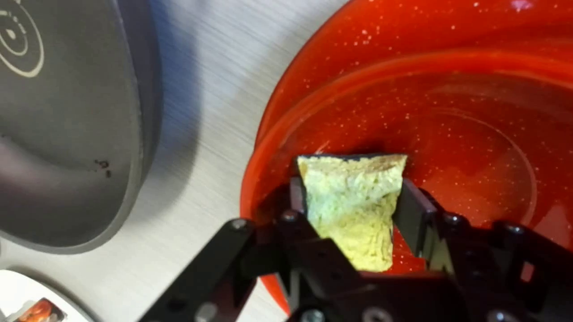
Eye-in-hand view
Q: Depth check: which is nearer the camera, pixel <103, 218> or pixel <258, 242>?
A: pixel <258, 242>
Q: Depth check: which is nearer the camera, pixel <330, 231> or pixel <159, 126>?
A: pixel <330, 231>
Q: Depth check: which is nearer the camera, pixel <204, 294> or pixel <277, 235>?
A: pixel <204, 294>
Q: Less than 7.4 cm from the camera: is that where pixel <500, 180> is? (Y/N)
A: N.
